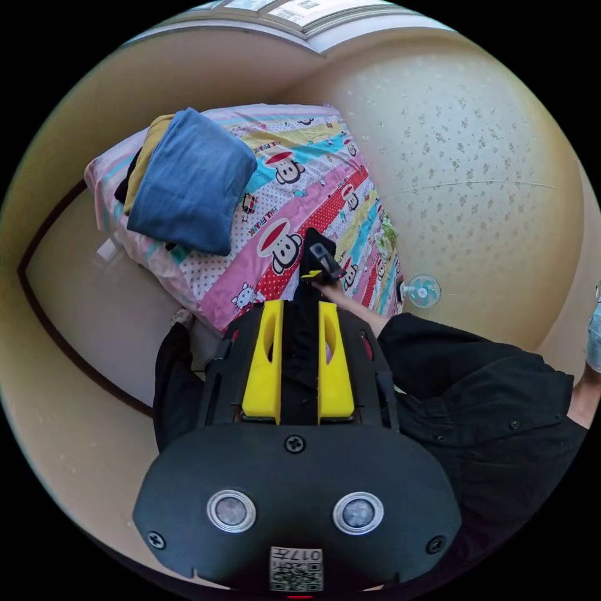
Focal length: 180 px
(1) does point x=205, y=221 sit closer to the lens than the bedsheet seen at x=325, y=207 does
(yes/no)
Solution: yes
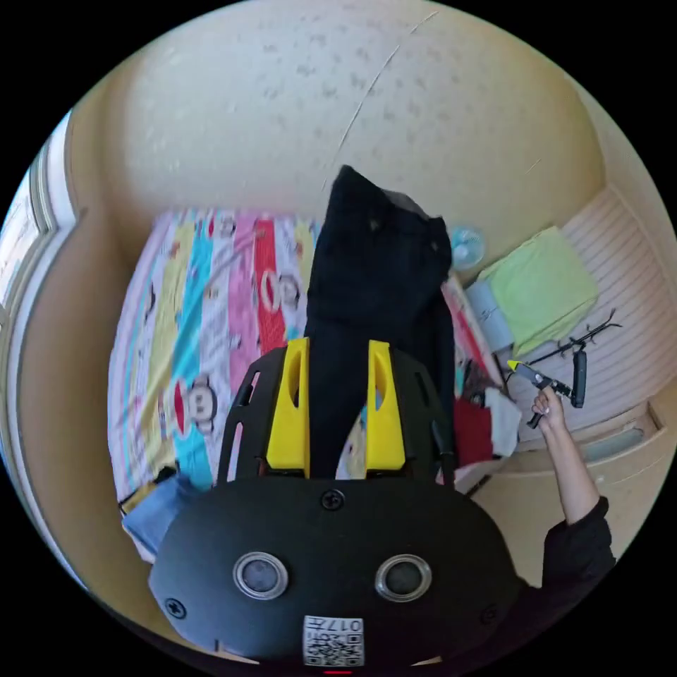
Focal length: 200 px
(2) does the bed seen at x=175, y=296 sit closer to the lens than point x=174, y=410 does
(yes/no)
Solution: no
